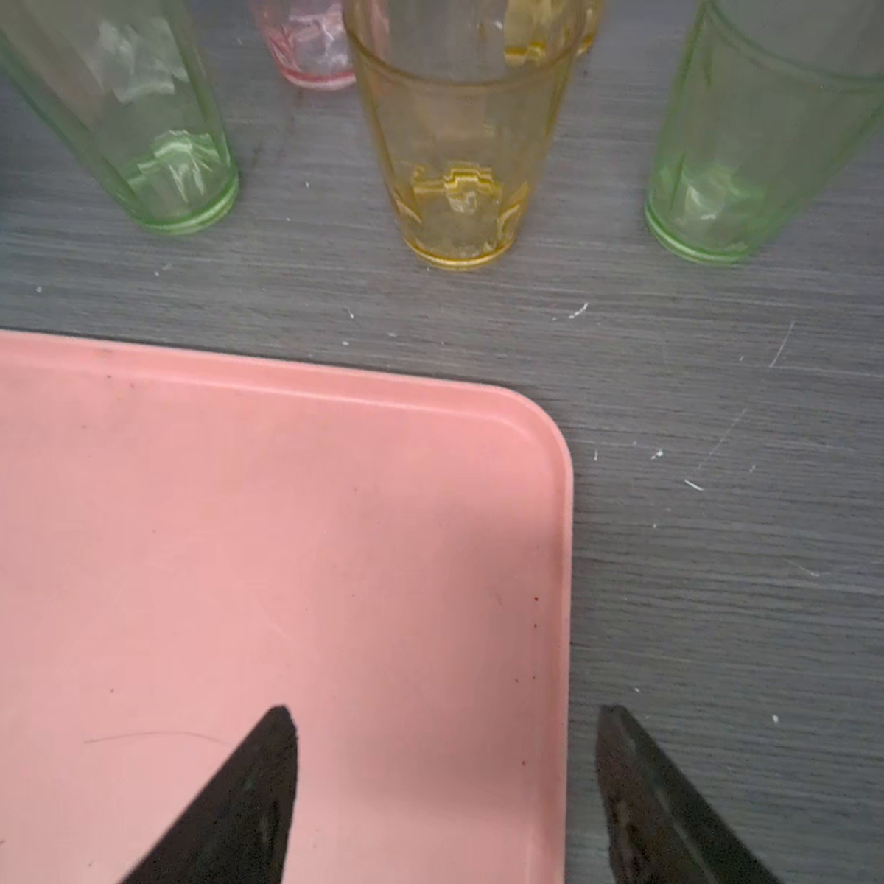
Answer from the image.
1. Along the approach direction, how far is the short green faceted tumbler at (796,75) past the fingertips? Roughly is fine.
Around 13 centimetres
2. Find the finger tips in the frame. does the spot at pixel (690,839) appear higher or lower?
Lower
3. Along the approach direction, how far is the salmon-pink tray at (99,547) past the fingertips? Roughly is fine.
Around 9 centimetres
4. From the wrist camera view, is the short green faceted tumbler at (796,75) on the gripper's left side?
No
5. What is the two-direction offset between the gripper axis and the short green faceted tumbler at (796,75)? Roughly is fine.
11 centimetres right, 11 centimetres up
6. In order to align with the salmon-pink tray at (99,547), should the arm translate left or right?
Left
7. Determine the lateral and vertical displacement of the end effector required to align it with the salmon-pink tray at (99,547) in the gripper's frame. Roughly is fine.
13 centimetres left, 3 centimetres down
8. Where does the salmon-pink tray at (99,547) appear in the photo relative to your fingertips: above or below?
Above
